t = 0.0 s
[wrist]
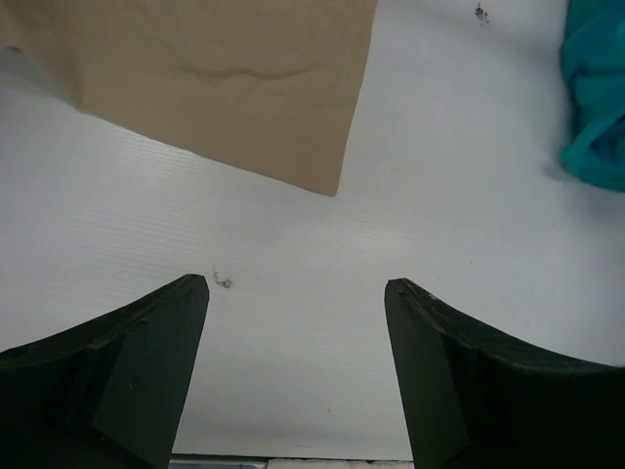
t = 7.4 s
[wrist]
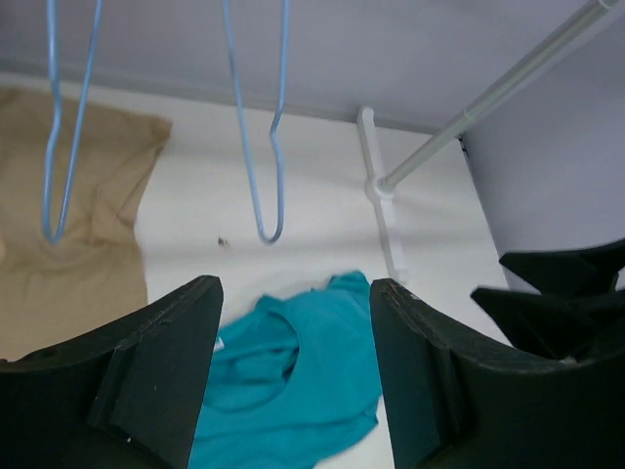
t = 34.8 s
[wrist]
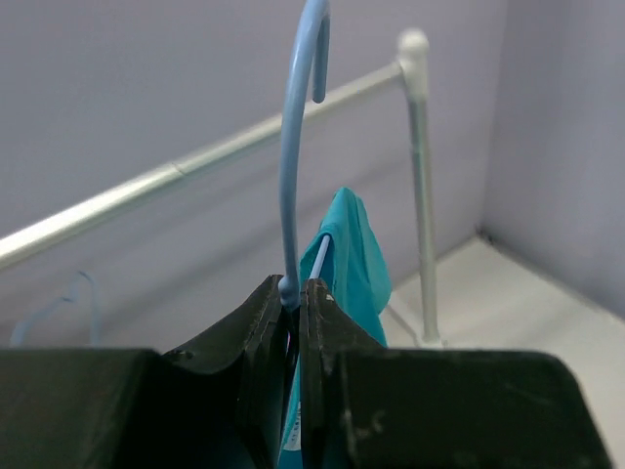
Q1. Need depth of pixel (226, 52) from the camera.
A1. Approx. 479mm.

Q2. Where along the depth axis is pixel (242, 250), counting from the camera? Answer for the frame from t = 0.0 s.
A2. Approx. 311mm.

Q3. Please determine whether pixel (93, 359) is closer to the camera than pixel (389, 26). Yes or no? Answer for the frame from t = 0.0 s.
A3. Yes.

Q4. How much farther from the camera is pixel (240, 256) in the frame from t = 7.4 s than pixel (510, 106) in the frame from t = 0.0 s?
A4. 211mm.

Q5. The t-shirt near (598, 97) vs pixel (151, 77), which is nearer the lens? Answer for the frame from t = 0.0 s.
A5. Pixel (151, 77).

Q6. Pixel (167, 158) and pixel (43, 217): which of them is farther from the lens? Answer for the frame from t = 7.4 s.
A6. Pixel (167, 158).

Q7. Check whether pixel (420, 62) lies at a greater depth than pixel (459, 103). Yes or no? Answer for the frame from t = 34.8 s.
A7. No.

